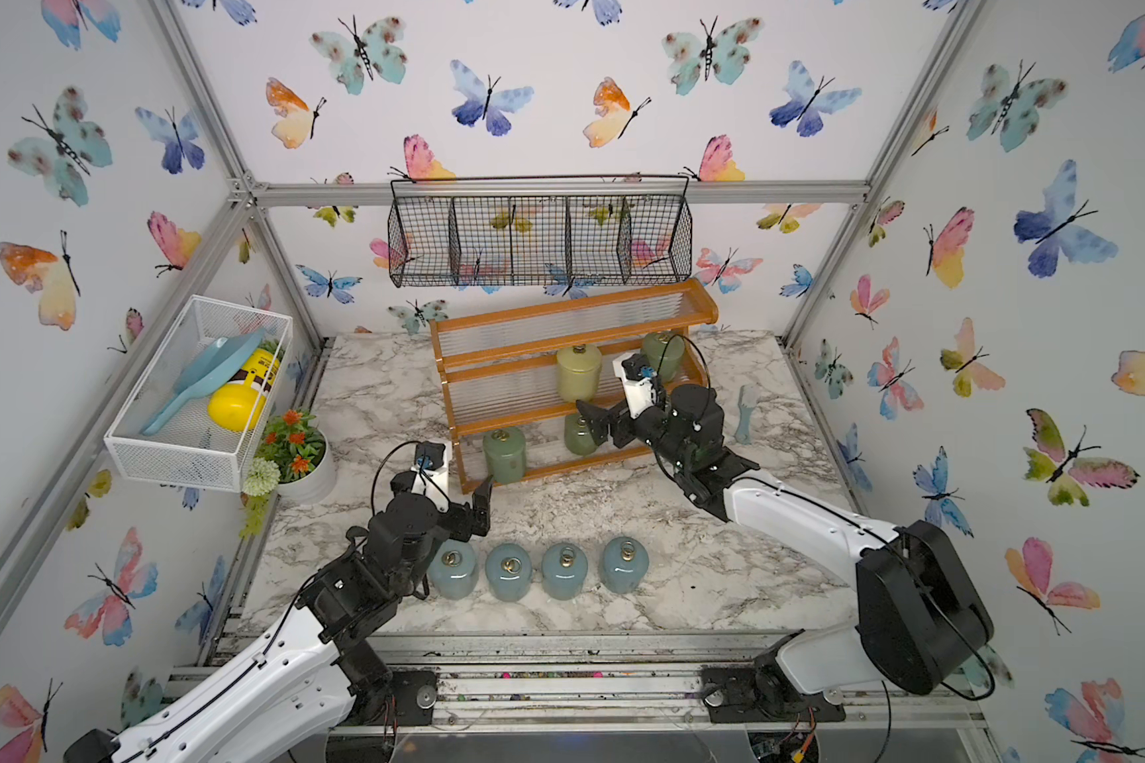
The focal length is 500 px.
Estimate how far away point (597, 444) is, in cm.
77.6
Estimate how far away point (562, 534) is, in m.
0.923
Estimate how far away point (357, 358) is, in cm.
120.8
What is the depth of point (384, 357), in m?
1.210
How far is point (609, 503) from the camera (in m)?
0.966
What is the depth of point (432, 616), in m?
0.834
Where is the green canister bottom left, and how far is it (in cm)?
(506, 447), 92.2 cm
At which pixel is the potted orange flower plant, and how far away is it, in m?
(294, 458), 0.868 m
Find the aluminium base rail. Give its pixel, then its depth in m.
(552, 679), 0.777 m
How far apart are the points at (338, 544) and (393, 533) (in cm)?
45.8
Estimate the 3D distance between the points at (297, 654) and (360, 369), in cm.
78.5
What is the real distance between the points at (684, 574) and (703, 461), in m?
0.312
